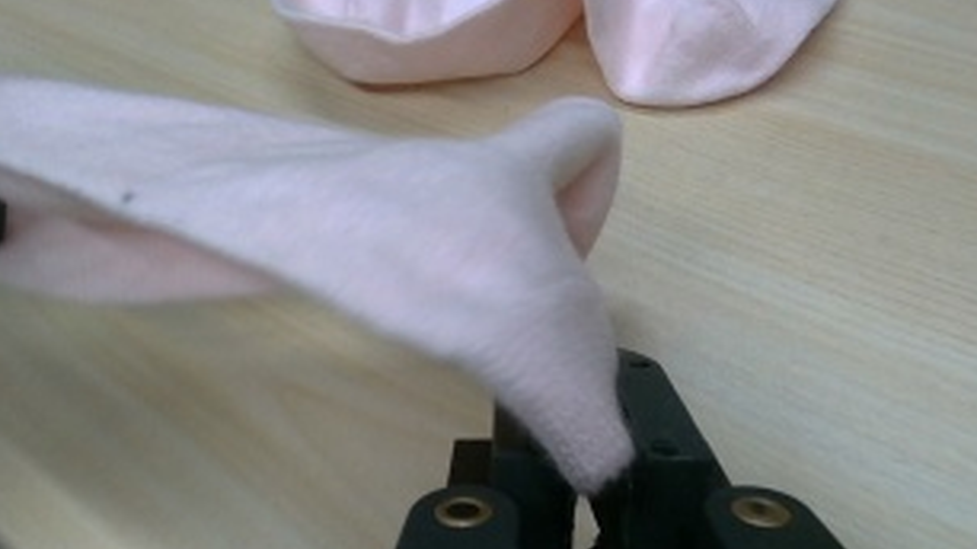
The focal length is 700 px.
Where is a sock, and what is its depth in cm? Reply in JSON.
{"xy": [694, 36], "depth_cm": 17.4}
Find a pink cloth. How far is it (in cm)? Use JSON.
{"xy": [183, 199], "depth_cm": 9.2}
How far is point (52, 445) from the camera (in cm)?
17.4
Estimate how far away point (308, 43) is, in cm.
20.0
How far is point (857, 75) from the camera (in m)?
0.175
